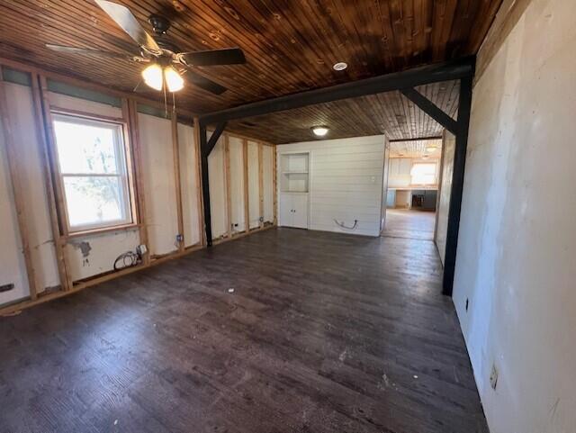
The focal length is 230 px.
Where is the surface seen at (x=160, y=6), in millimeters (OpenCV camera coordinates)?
(-946, -1558, 1728)

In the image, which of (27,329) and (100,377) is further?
(27,329)

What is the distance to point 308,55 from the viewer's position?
2.37 m

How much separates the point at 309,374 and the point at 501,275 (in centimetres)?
136

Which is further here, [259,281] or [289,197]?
[289,197]

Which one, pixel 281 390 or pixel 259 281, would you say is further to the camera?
pixel 259 281

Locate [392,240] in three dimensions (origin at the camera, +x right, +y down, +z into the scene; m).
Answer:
(2.40, 0.56, 5.33)

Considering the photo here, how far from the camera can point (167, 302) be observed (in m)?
2.65

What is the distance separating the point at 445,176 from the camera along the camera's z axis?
4.45 meters

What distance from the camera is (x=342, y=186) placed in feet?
20.3

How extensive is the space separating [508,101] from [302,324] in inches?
89.1

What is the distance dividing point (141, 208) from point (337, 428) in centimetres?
377

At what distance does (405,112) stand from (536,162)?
3395 mm

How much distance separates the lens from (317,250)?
15.2 ft

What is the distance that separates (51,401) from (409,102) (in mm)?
4775

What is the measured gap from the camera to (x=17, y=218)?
2.56 meters

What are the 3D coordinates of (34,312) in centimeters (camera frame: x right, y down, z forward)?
(-268, 102, 246)

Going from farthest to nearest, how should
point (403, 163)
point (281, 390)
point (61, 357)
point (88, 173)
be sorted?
point (403, 163)
point (88, 173)
point (61, 357)
point (281, 390)

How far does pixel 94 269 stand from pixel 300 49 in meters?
3.80

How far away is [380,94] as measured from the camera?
3123mm

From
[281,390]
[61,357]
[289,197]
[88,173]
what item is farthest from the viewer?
[289,197]

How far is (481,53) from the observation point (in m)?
2.13

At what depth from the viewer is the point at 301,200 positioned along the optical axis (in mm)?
6914
